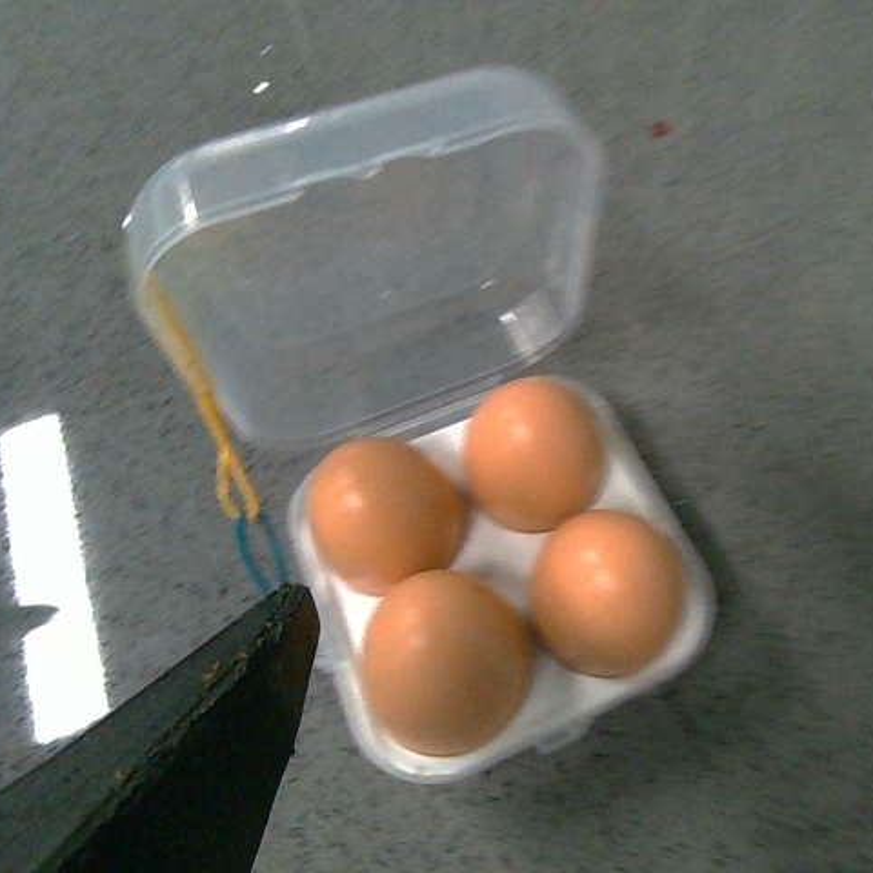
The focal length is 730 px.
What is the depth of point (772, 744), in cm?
20.9
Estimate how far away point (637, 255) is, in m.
0.315
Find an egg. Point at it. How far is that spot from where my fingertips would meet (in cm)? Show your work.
Where the fingertips would meet: at (594, 608), depth ≈ 10.0 cm
Egg: at (446, 668), depth ≈ 15.9 cm
Ahead = object depth − fingertip depth = 15.9 − 10.0 = 5.9 cm
Right of the fingertips ≈ -2.8 cm
Down from the fingertips ≈ 2.7 cm
Straight-line distance = √(ahead² + right² + down²) = √(5.9² + (-2.8)² + 2.7²) = 7.1 cm
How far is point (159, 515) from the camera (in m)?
0.244
